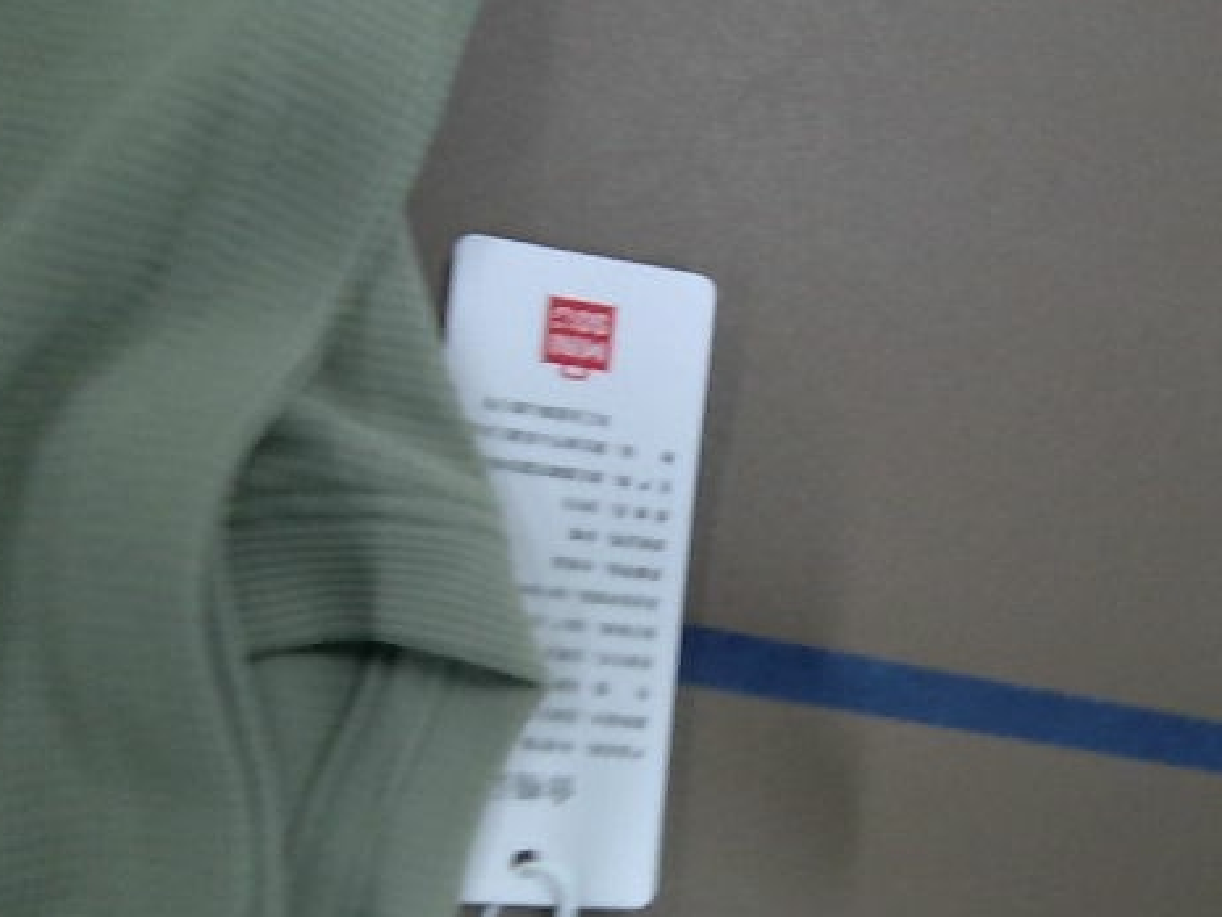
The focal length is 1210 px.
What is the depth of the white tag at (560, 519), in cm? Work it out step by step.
Actual size: about 10.0 cm
Edge pixels: (526, 903), (585, 257)
Size in the image = sqrt((585 - 526)^2 + (903 - 257)^2) = 649 px
Distance = focal length * actual size / size in the image = 1210 * 10.0 / 649 = 18.6 cm
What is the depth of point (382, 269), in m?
0.181
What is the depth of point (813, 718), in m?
0.204
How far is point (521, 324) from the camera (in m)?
0.188
